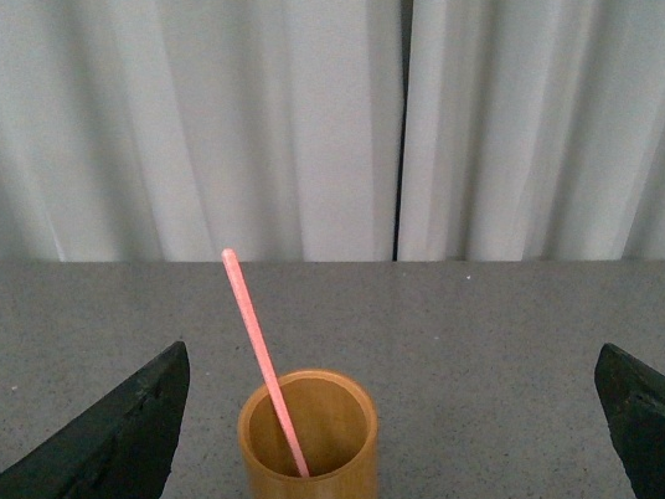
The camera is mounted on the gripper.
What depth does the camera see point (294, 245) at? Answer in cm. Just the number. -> 70.9
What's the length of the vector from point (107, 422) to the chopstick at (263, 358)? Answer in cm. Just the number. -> 23.1
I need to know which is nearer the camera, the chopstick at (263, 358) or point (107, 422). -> point (107, 422)
